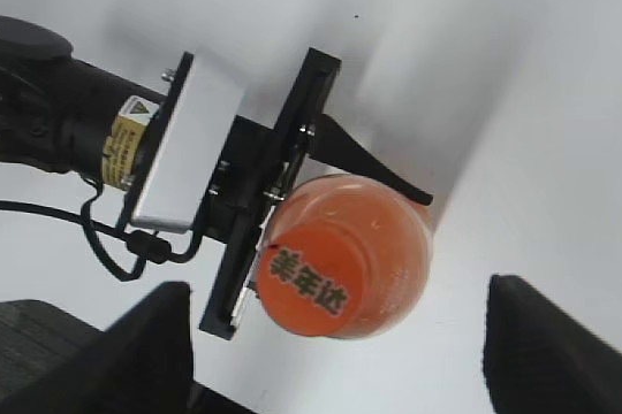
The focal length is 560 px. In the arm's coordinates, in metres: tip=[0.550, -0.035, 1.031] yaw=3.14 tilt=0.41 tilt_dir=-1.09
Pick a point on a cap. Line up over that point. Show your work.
Cap: at (309, 277)
Spot straight below the gripper: (355, 299)
Gap right in the image ≈ -0.011 m
Gap up in the image ≈ 0.005 m
Image right, in the arm's axes = (cos(yaw), sin(yaw)) = (cos(3.14), sin(3.14)) = (-1.000, 0.002)
Image up, in the arm's axes = (-sin(yaw), cos(yaw)) = (-0.002, -1.000)
Move = gap right × image right + gap up × image up = -0.011 × (-1.000, 0.002) + 0.005 × (-0.002, -1.000) = (0.011, -0.005) m
Goal = tip + move = (0.550, -0.035) + (0.011, -0.005) = (0.561, -0.040) m
Distance to move = √(0.011² + (-0.005)²) = 0.012 m
Lined up already (within 0.02 m)? 0.012 < 0.02, so yes
